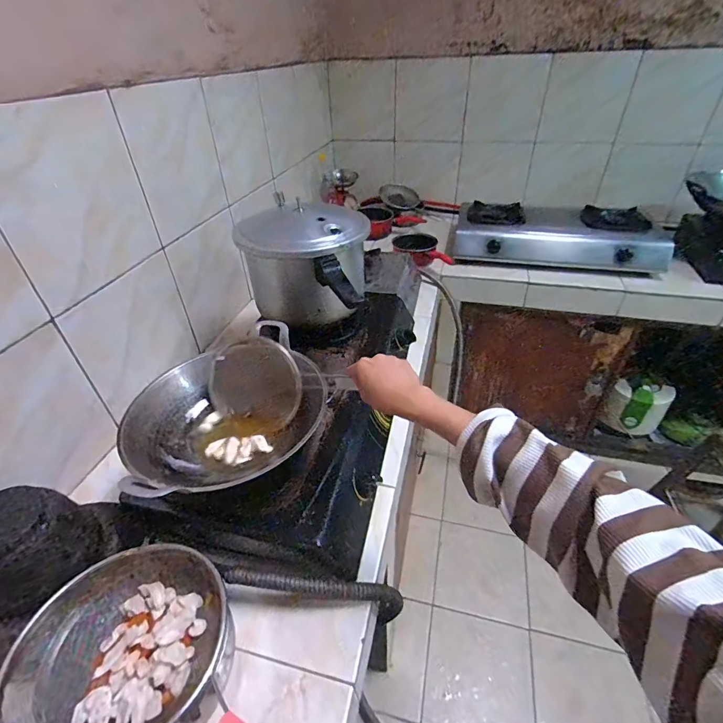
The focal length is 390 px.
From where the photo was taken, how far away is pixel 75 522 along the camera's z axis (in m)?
0.587

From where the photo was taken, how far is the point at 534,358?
1.500 metres

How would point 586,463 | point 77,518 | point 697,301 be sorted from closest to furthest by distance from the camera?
point 586,463, point 77,518, point 697,301

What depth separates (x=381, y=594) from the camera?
0.583m

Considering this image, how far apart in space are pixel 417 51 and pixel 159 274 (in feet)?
4.441

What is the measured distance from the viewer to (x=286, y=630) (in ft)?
1.799

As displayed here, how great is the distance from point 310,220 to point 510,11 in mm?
1243

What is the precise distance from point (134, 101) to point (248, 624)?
0.931m

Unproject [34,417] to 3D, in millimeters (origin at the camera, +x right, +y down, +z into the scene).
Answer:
(-523, 90, 632)

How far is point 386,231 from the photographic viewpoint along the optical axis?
1.662 m

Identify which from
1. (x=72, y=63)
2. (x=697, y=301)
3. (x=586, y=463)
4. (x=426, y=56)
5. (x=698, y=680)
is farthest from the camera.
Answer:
(x=426, y=56)

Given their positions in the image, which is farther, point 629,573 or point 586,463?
point 586,463

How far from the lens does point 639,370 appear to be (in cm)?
144.7

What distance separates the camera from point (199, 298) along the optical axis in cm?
100.4

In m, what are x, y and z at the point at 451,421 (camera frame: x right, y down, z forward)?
(0.095, 0.063, 0.416)

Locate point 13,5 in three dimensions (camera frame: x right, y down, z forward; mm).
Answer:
(-506, -518, 574)

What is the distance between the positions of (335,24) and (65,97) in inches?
50.51

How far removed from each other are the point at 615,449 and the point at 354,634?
1.515 m

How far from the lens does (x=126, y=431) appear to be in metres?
0.548

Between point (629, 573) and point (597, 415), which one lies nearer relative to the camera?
point (629, 573)

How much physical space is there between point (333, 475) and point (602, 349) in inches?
47.20

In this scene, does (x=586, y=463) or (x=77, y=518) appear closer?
(x=586, y=463)

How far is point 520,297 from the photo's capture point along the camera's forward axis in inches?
53.08
